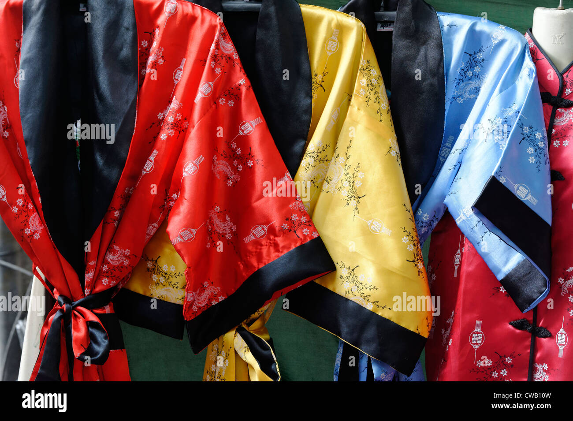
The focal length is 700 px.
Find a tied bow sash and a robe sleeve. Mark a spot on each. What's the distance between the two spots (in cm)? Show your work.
Tied bow sash: pixel (73, 336), depth ≈ 116.3 cm
Robe sleeve: pixel (235, 209), depth ≈ 121.0 cm
Difference across the image ≈ 34.1 cm
Depth difference = 121.0 - 116.3 = 4.7 cm
Total distance = √(difference across the image² + depth difference²) = √(34.1² + 4.7²) = 34.4 cm
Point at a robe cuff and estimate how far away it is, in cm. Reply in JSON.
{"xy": [261, 292], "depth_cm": 117.9}
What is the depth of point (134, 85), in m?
1.193
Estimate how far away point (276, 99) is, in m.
1.248
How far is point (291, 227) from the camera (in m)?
1.171
